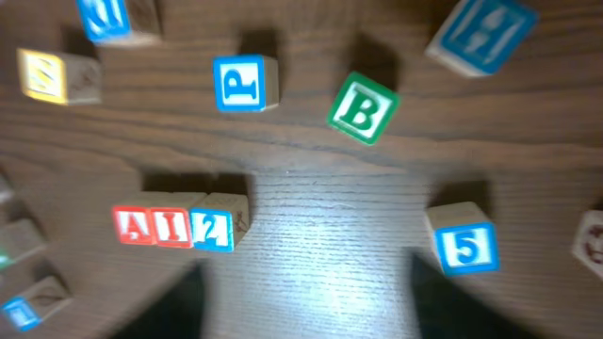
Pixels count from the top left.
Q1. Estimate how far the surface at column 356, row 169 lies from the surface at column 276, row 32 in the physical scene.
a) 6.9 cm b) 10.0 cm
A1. b

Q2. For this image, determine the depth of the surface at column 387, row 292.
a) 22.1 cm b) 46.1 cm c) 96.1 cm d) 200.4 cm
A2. a

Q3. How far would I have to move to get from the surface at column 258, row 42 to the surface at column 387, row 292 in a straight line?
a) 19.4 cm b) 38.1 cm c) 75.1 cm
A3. a

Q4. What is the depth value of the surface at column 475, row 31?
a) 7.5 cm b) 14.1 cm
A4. b

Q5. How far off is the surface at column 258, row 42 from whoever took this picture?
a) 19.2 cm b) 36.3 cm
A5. a

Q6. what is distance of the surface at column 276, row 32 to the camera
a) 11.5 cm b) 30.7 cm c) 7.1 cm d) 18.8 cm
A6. d

